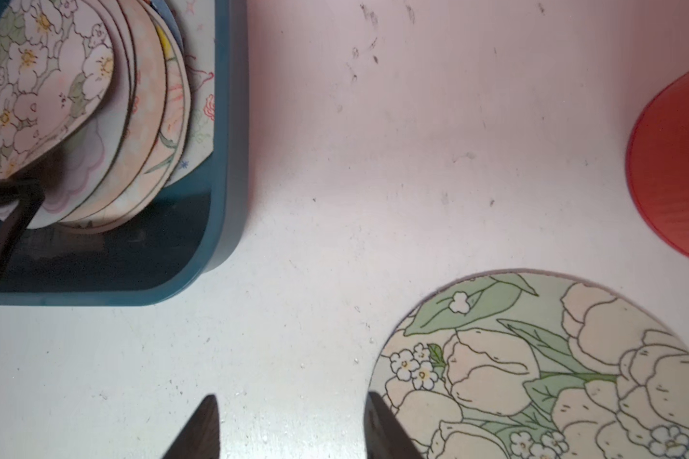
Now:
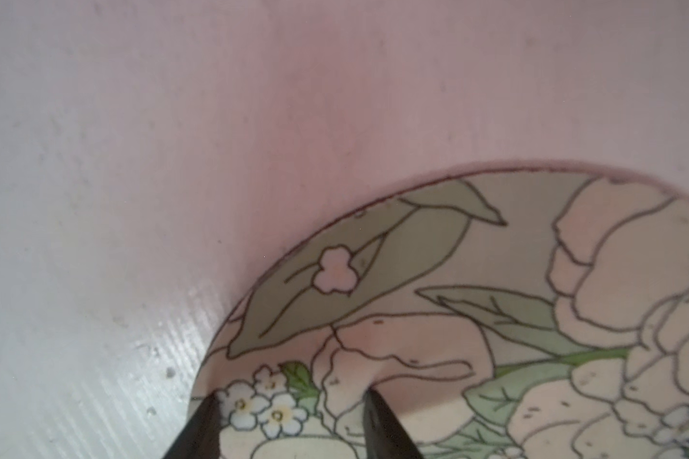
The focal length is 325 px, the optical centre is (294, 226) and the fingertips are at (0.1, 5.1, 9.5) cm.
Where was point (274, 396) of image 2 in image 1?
[422, 362]
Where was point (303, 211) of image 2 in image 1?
[448, 275]
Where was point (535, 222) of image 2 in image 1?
[552, 297]
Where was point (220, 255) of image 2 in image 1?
[410, 286]
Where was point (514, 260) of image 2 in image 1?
[544, 313]
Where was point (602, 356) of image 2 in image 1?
[601, 378]
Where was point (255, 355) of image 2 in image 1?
[417, 337]
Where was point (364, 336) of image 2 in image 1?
[470, 338]
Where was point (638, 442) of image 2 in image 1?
[640, 450]
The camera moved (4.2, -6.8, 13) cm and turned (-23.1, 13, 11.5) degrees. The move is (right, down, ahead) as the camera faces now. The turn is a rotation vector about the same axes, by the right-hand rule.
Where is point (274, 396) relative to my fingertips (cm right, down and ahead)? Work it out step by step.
In image 1: (422, 362)
Lens distortion: small
Corrected for the turn = (422, 362) rotated by (23.1, -13, -11.5) degrees = (346, 203)
Disparity in y = 203 − 396 = -193 px
Pixels from centre = 203 − 226 = -23 px
Depth = (focal length × move down − pixels from centre × move ahead) ÷ disparity = (325 × (-6.8) − (-23) × 13) ÷ (-193) = (-2210 − (-299)) ÷ (-193) = -1911 ÷ (-193) = 9.9 cm
Right of the camera ≈ -0.6 cm
Down from the camera ≈ 4.8 cm
Offset = (right, down, depth) − fingertips = (-0.6, 4.8, 9.9) − (0.1, 5.1, 9.5) = (-0.7, -0.3, 0.4) cm
Would the fingertips close on that exact spot? yes
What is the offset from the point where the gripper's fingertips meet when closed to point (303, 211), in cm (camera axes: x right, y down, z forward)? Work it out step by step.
In image 1: (448, 275)
Lens distortion: small, but non-square pixels can throw off triangulation
Estimated depth ≈ 7.8 cm
Right of the camera = (x − centre x) × depth ÷ focal length = (303 − 294) × 7.8 ÷ 325 = 0.2 cm
Down from the camera = (y − centre y) × depth ÷ focal length = (211 − 226) × 7.8 ÷ 325 = -0.4 cm
Offset = (right, down, depth) − fingertips = (0.2, -0.4, 7.8) − (0.1, 5.1, 9.5) = (0.1, -5.5, -1.7) cm
Would the fingertips close on that exact spot? no
